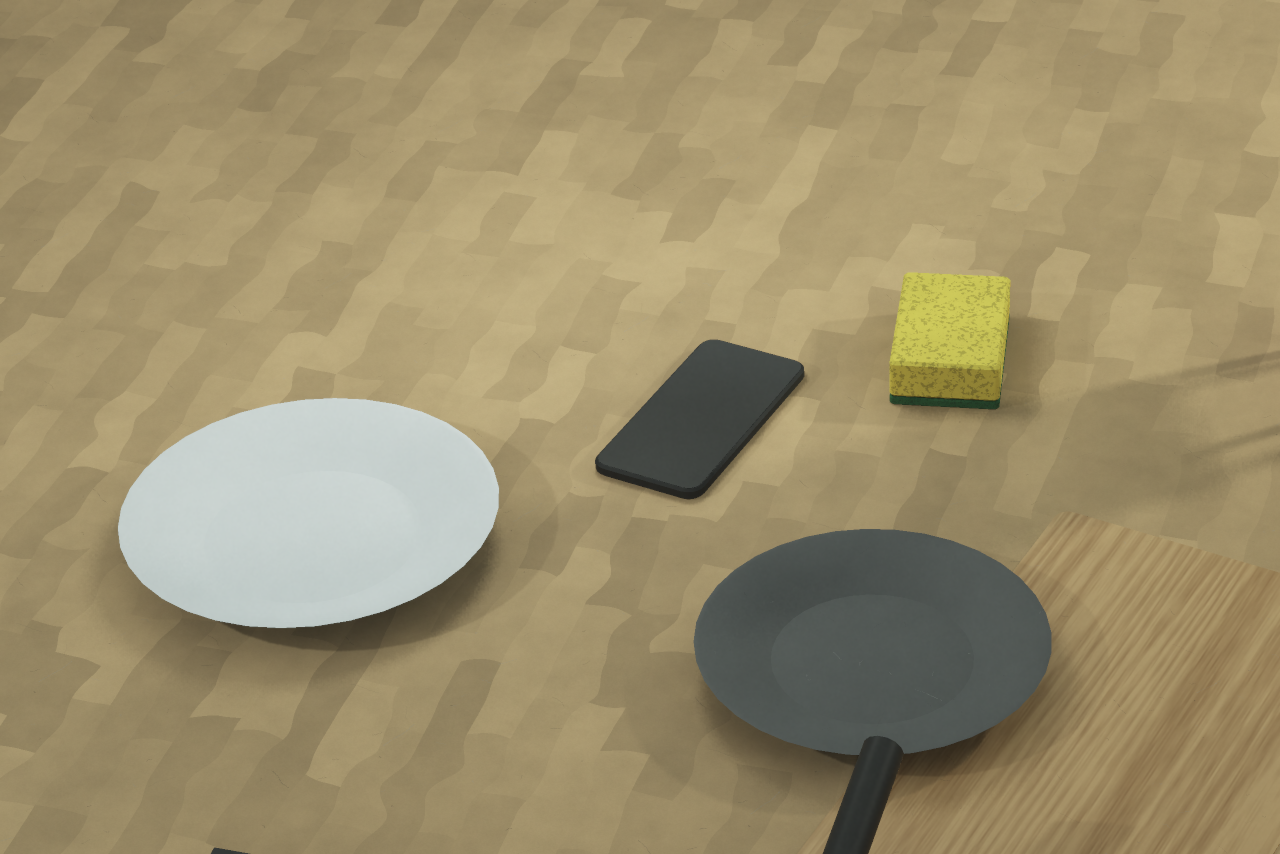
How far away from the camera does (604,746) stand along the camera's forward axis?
1791 millimetres

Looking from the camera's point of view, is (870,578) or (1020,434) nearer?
(870,578)

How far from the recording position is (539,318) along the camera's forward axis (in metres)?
2.143

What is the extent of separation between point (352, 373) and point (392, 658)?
0.295 meters

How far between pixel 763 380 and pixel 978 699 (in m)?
0.339

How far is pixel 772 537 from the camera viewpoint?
193.8cm

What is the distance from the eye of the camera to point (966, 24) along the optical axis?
244.3 centimetres

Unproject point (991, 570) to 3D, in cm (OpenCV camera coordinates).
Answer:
(20.3, 8.3, 187.3)

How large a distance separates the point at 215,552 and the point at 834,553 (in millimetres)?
371

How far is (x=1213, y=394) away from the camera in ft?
6.683

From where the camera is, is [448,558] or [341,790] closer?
[341,790]

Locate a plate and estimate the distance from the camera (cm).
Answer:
(872, 641), 184.6 cm

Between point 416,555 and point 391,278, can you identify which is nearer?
point 416,555

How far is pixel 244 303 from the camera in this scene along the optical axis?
2.174m

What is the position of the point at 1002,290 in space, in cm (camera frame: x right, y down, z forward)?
(23.3, -8.8, 208.5)

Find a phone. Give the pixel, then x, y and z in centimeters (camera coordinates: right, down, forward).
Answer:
(700, 419), at (3.8, -0.5, 202.6)

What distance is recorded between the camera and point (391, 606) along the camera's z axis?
6.104 ft

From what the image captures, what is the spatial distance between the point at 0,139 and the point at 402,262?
359mm

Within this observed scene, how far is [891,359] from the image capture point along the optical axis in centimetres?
202.9
